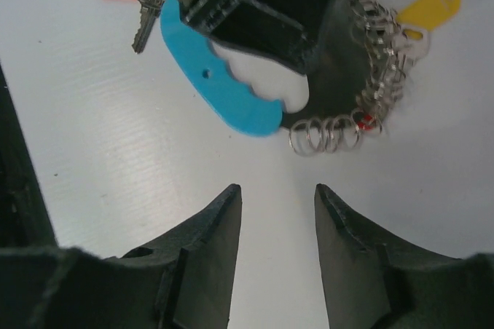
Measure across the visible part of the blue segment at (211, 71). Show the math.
Actual size ≈ 10.9 cm
Edge pixels: (160, 21), (273, 132)
Size in pixels = √((273 - 160)² + (132 - 21)²) = 158 px
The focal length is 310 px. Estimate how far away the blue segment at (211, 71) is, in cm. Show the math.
Distance from the camera = focal length · actual size / size in pixels = 310 · 10.9 / 158 = 21.4 cm
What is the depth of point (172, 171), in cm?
21.1
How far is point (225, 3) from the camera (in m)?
0.11
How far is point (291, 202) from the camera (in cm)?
20.7
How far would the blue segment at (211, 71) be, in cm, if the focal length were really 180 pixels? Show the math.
Distance from the camera = focal length · actual size / size in pixels = 180 · 10.9 / 158 = 12.4 cm
